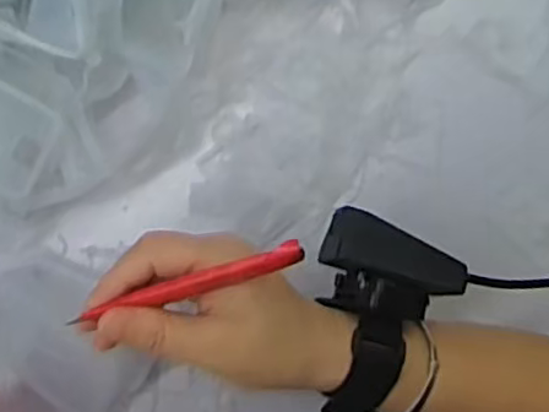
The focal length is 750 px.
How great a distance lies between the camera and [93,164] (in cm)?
42.7

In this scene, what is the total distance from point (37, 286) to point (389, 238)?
8.38 inches

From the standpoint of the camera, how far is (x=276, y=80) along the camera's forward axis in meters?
0.461

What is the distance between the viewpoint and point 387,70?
464 millimetres

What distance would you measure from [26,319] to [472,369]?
255 millimetres

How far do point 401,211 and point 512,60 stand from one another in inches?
4.46

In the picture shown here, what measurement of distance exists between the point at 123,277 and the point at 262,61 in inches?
7.37

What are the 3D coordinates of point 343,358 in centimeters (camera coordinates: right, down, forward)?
(3.4, 7.4, 36.7)

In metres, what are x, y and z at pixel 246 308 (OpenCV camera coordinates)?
(-0.012, 0.046, 0.341)

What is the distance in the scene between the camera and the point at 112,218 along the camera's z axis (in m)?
0.469

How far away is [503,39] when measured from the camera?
0.465 meters

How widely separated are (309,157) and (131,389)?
0.175 metres

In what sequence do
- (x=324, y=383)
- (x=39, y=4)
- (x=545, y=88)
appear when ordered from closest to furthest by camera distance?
(x=324, y=383)
(x=39, y=4)
(x=545, y=88)

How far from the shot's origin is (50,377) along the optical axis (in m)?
0.436

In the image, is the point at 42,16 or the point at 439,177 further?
the point at 439,177

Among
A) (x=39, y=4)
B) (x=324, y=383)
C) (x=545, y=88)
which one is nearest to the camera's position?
(x=324, y=383)

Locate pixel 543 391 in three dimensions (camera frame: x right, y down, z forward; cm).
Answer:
(13.9, 9.6, 39.5)

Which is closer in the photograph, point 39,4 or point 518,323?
point 39,4

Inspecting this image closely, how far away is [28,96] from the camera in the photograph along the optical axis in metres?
0.414

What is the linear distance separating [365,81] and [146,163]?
145mm

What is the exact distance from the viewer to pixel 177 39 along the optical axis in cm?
39.4

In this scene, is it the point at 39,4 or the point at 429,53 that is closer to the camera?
the point at 39,4

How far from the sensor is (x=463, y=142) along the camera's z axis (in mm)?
464
